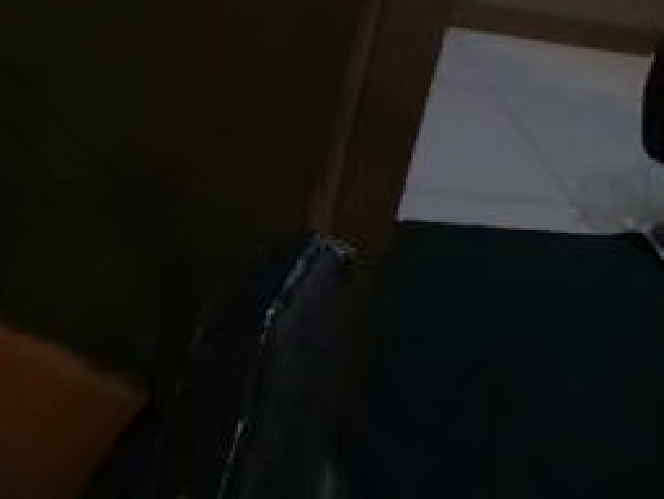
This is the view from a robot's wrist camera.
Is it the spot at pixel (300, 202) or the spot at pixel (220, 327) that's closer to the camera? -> Comparing how far the spot at pixel (300, 202) and the spot at pixel (220, 327) are from the camera, the nearer is the spot at pixel (220, 327).
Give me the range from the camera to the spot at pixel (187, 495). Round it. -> From the look of it, the spot at pixel (187, 495) is 8 cm from the camera.
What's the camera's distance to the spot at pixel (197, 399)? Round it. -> The camera is separated from the spot at pixel (197, 399) by 8 cm.
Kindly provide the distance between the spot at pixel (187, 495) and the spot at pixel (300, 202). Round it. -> The actual distance between the spot at pixel (187, 495) and the spot at pixel (300, 202) is close to 71 cm.
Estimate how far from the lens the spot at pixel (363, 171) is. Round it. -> The camera is separated from the spot at pixel (363, 171) by 78 cm.
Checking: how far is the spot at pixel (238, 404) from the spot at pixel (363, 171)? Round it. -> The estimated distance from the spot at pixel (363, 171) to the spot at pixel (238, 404) is 70 cm.
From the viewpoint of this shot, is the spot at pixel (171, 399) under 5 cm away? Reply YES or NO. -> NO.
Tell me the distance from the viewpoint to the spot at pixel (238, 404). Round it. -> The camera sees the spot at pixel (238, 404) at a depth of 8 cm.
